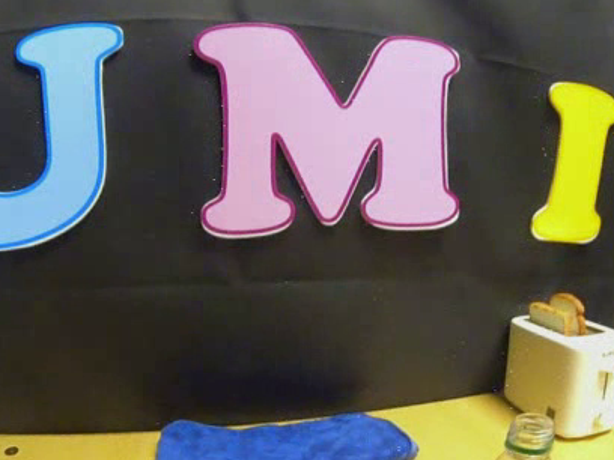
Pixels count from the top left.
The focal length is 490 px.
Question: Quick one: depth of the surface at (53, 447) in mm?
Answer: 573 millimeters

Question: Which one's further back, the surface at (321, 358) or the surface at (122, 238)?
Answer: the surface at (321, 358)

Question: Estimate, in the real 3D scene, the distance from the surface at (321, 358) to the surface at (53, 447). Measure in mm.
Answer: 434 millimeters

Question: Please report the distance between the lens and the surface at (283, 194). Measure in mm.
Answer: 599 millimeters

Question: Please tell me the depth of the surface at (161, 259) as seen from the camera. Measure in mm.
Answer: 577 millimeters

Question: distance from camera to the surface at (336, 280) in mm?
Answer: 636 millimeters

